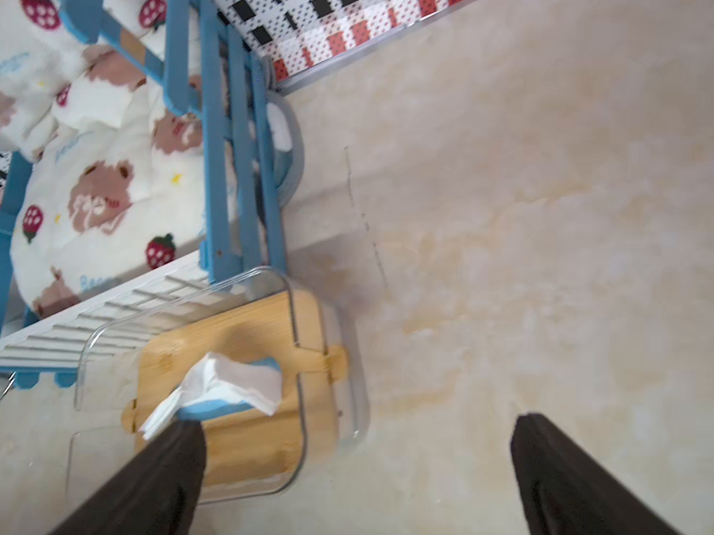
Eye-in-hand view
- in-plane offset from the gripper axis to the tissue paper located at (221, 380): Left: 8.5 centimeters and down: 9.0 centimeters
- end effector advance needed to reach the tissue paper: 10.5 centimeters
